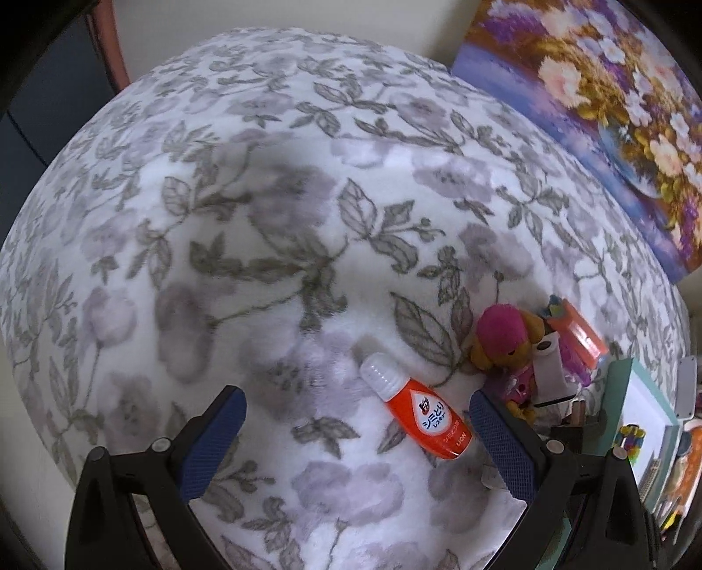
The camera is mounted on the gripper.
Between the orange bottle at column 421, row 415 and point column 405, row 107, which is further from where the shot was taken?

point column 405, row 107

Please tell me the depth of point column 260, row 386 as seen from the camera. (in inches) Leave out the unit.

5.5

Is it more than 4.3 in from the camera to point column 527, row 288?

yes

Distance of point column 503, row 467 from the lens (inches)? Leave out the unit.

2.8

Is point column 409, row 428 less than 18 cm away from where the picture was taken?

yes

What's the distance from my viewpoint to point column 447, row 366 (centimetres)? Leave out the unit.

15.5

